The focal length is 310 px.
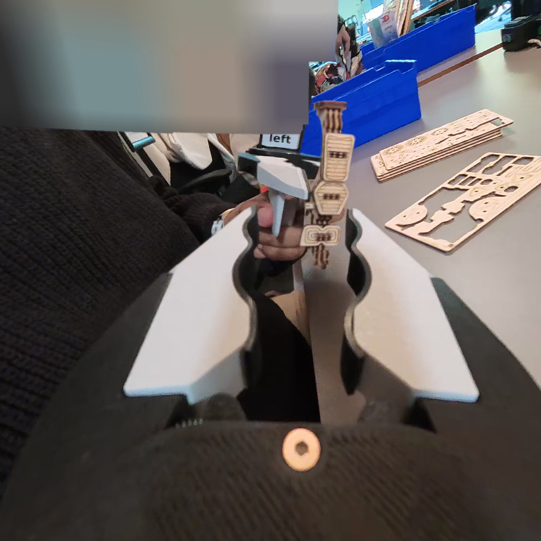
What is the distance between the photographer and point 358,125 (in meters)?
0.555

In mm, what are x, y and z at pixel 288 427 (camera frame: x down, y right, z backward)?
(27, 4, -57)

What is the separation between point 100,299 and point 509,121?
1.587 feet

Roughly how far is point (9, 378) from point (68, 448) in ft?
0.401

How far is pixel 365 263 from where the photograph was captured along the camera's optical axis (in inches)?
3.79

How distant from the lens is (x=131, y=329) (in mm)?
81

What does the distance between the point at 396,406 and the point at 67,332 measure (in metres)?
0.182

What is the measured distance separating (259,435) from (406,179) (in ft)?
1.348

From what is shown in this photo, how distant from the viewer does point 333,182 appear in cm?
15.6

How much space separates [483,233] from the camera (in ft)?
0.822

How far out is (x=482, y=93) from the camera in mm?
496

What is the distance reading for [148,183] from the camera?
11.76 inches

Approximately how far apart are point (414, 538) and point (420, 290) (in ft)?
0.180

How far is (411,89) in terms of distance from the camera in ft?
1.659

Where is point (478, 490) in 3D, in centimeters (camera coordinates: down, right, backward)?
(3.2, 3.1, -4.6)

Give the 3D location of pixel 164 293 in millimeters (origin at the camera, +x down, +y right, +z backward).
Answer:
(5, -28, -90)

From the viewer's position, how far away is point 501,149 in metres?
0.331

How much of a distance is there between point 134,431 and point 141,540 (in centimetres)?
1.8
